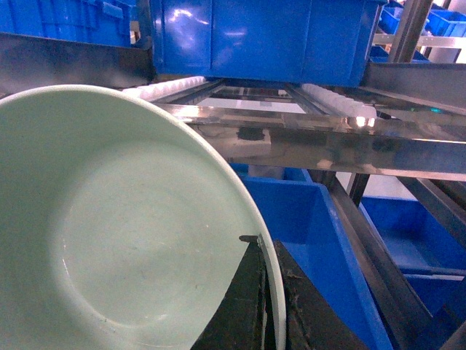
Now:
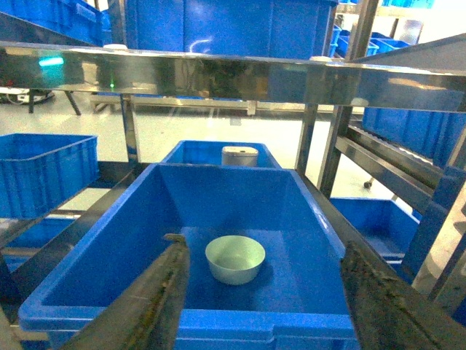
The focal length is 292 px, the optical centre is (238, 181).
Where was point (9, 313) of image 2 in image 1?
hidden
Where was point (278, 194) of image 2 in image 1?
[306, 208]
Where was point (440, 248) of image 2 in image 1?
out of view
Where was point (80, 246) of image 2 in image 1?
hidden
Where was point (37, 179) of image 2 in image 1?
hidden
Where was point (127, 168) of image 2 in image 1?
hidden
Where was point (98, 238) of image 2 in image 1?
hidden
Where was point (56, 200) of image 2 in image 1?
hidden
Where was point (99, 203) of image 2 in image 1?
hidden
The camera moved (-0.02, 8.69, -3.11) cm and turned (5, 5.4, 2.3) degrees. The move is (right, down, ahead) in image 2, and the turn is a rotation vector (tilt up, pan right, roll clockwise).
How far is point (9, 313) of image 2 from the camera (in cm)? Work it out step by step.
Match in image 1: hidden, so can't triangulate
Depth by eye ≈ 45.0 cm
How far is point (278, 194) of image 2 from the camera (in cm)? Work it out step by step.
Match in image 1: (306, 208)
Lens distortion: small
With the camera's turn undone = (306, 208) rotated by (-5, -5.4, -2.3) degrees = (280, 231)
Disparity in y = 231 - 194 = 37 px
Pixels from centre = 231 - 181 = 50 px
Depth = (focal length · move down - pixels from centre · move ahead) / disparity = (292 · 8.69 - 50 · (-3.11)) / 37 = (2537.48 - (-155.5)) / 37 = 2692.98 / 37 = 72.8 cm
